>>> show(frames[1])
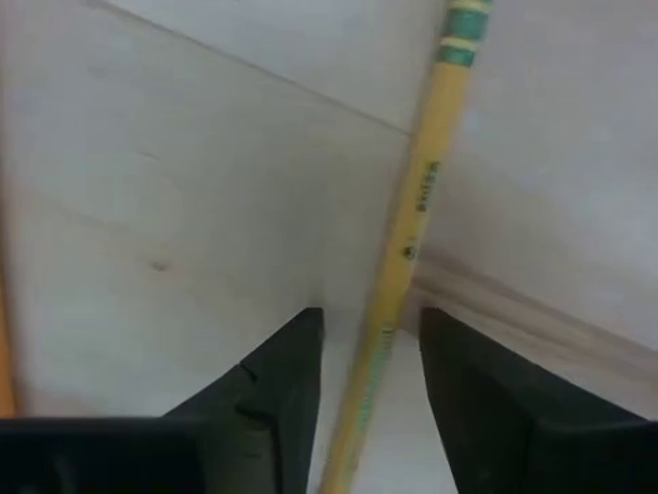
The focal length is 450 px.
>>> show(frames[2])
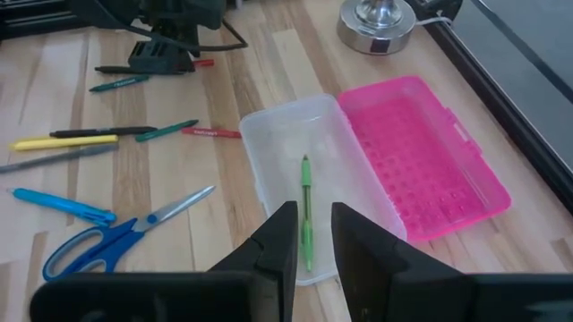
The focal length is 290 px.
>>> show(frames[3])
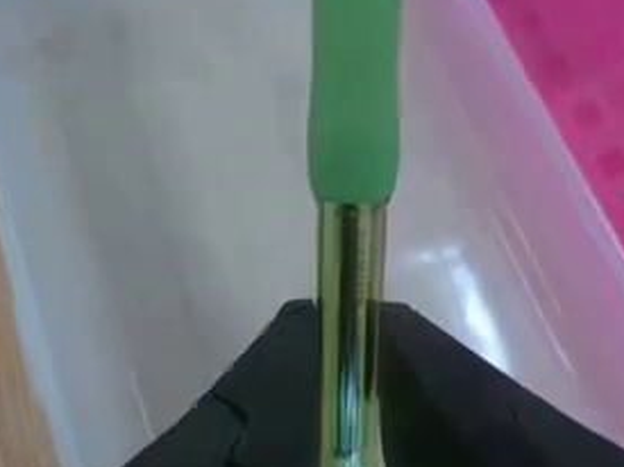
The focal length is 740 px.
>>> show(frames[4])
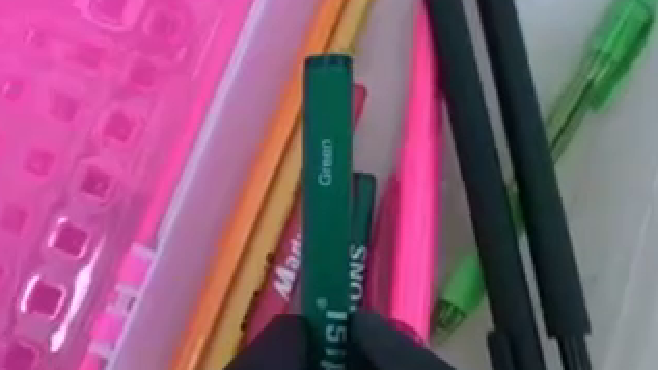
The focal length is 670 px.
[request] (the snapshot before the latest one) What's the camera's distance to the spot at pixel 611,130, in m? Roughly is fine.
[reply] 0.22
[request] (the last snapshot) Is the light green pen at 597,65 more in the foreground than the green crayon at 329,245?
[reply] Nope.
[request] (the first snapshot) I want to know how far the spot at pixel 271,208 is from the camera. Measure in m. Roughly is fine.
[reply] 0.10
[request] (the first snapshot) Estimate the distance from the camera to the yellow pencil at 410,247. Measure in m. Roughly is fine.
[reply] 0.11
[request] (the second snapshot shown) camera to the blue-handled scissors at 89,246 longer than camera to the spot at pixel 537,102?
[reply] Nope.
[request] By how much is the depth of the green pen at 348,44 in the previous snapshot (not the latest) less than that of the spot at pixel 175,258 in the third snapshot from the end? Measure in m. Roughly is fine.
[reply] 0.23
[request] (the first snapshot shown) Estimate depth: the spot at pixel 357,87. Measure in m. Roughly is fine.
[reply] 0.09
